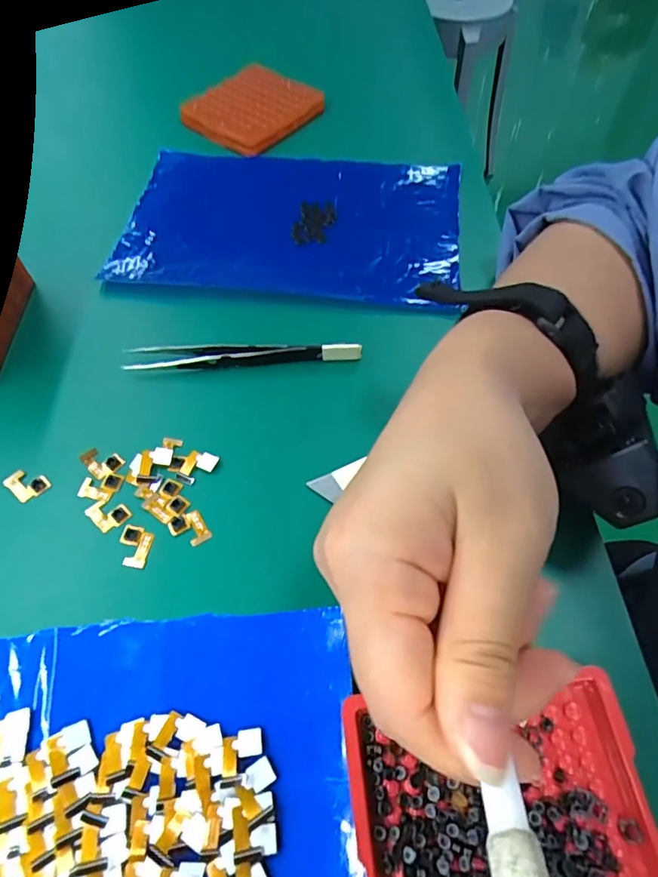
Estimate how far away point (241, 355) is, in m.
0.273
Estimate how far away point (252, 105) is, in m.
0.403
